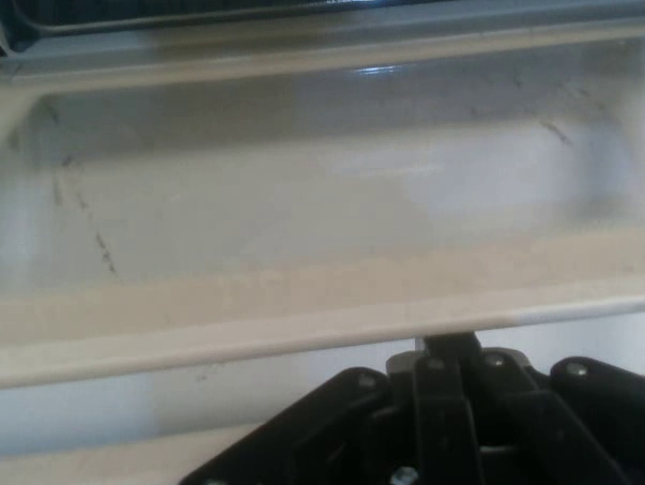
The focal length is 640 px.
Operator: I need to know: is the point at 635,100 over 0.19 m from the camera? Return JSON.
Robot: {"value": true}
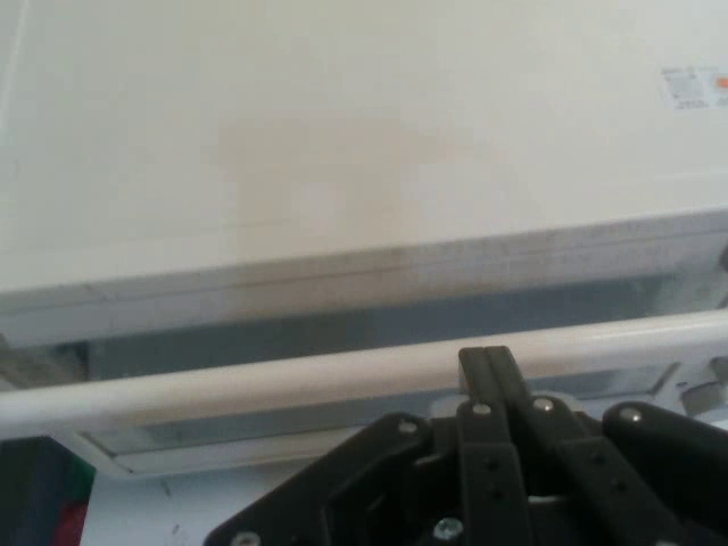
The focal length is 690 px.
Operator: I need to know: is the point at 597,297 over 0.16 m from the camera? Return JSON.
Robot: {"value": true}
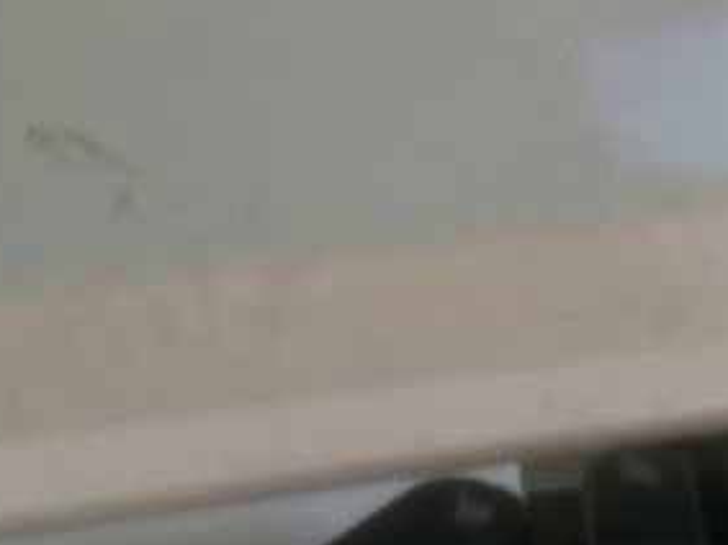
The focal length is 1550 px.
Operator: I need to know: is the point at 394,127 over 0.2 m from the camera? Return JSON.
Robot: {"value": true}
